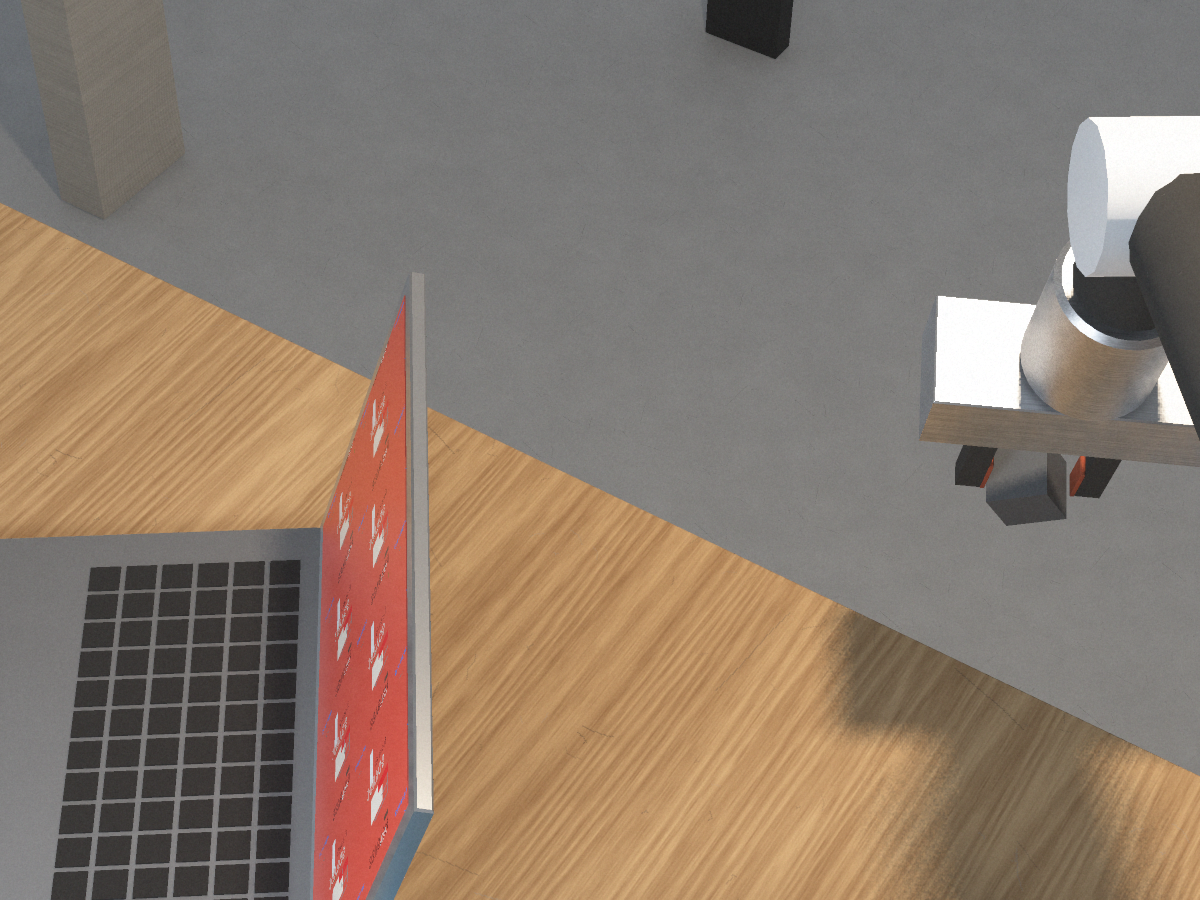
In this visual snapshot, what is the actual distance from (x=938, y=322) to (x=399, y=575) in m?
0.27

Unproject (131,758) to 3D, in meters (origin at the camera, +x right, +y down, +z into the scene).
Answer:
(-0.232, 0.153, 1.108)

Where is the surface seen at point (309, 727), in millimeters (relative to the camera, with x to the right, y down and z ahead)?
(-146, 139, 1124)

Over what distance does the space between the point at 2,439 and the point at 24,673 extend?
0.18 metres

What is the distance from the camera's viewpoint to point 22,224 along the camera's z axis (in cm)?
140.1

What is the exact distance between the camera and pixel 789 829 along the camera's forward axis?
110.2 centimetres

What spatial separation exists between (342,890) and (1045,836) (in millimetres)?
353

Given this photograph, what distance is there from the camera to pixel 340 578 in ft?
3.69

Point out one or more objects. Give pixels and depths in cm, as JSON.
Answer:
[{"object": "cube", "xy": [1027, 487], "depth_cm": 112.9}]

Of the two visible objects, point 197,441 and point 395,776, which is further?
point 197,441

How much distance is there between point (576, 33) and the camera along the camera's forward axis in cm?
307.3

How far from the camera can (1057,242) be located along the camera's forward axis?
2791 mm

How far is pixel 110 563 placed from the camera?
3.923ft

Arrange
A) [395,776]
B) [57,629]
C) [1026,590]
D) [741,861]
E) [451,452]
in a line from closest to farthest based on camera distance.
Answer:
1. [395,776]
2. [741,861]
3. [57,629]
4. [451,452]
5. [1026,590]

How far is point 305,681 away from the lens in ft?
3.75

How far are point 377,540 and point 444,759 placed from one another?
14.3 cm

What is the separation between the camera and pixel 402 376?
1.05 m

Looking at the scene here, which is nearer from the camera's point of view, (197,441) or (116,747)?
(116,747)
